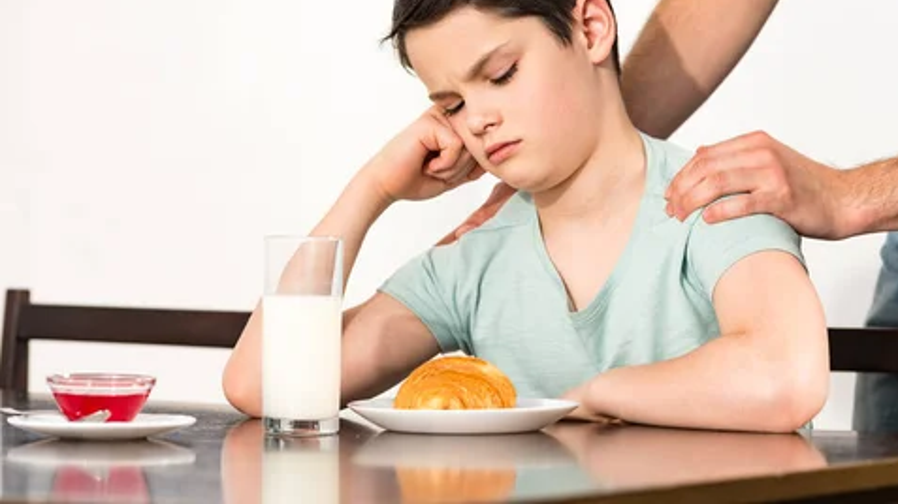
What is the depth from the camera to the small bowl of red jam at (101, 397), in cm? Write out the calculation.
Edges: (46, 382), (155, 384)
Actual span parallel to the image plane: about 8.8 cm
Apparent span = sqrt((155 - 46)^2 + (384 - 382)^2) = 109 px
Focal length: about 2800 px
Depth = focal length * actual span / apparent span = 2800 * 8.8 / 109 = 226.1 cm
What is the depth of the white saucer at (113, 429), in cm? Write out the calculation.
Edges: (7, 419), (195, 423)
Actual span parallel to the image plane: about 14.9 cm
Apparent span = sqrt((195 - 7)^2 + (423 - 419)^2) = 188 px
Depth = focal length * actual span / apparent span = 2800 * 14.9 / 188 = 221.9 cm
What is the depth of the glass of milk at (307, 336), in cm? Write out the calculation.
Edges: (304, 236), (299, 436)
Actual span parallel to the image plane: about 16.8 cm
Apparent span = sqrt((304 - 299)^2 + (436 - 236)^2) = 200 px
Depth = focal length * actual span / apparent span = 2800 * 16.8 / 200 = 235.2 cm
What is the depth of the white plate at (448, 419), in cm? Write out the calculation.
Edges: (349, 409), (574, 409)
Actual span parallel to the image plane: about 18.4 cm
Apparent span = 574 - 349 = 225 px
Depth = focal length * actual span / apparent span = 2800 * 18.4 / 225 = 229.0 cm
